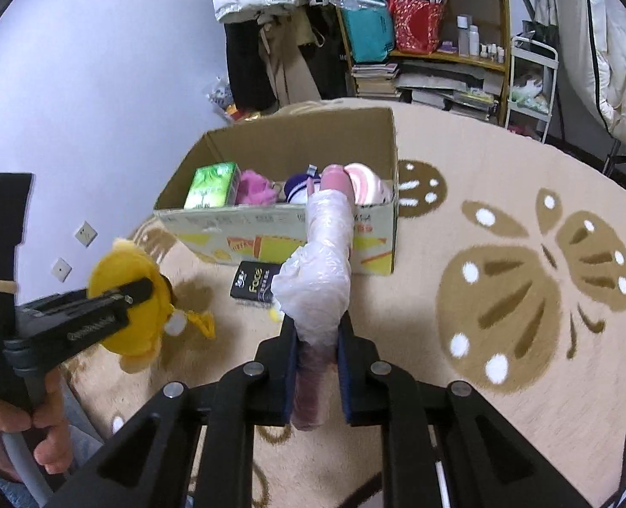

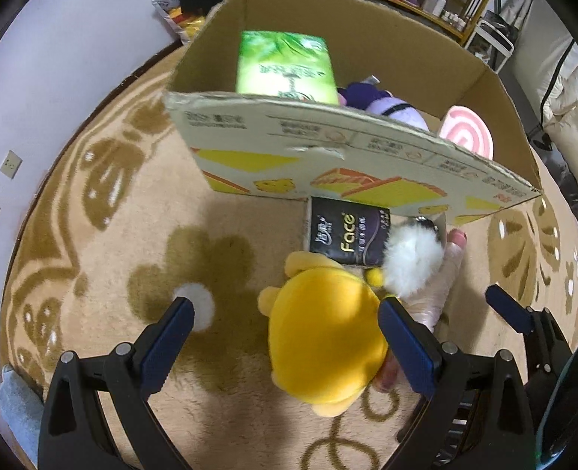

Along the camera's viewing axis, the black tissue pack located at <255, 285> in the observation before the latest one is 27 cm out.
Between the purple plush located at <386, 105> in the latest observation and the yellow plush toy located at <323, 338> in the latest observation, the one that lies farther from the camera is the purple plush.
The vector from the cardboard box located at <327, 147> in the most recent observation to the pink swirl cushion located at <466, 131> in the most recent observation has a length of 14 cm.
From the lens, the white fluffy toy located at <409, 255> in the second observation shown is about 14 cm away.
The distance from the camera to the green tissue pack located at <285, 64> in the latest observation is 9 cm.
